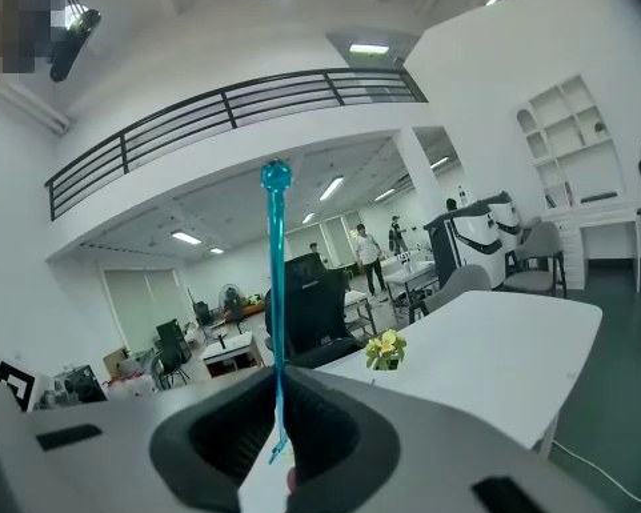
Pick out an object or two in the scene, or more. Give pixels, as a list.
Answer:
- stick (277, 292)

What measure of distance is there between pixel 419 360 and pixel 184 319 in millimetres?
5176

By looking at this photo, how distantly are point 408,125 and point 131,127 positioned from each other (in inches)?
147.62

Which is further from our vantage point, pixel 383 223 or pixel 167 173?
pixel 383 223

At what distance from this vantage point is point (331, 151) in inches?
117.20

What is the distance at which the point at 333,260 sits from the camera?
4.691 m

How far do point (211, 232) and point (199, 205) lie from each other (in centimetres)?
118.6

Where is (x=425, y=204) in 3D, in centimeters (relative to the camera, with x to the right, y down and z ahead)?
(142.2, -69.8, 261.9)

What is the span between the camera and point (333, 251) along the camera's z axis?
4.692 meters

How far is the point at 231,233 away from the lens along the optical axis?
4194 millimetres

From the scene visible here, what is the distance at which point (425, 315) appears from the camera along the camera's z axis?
123.5 centimetres

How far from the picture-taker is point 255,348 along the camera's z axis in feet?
6.642

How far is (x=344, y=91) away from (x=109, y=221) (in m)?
3.588

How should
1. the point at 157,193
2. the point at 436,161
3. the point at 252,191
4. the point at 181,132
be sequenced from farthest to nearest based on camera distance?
the point at 436,161, the point at 252,191, the point at 181,132, the point at 157,193

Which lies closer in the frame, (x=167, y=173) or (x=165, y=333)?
(x=167, y=173)

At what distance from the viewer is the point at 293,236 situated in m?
4.601

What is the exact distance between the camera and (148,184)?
164.9 cm

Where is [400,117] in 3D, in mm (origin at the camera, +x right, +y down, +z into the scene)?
(1165, -1912, 2513)
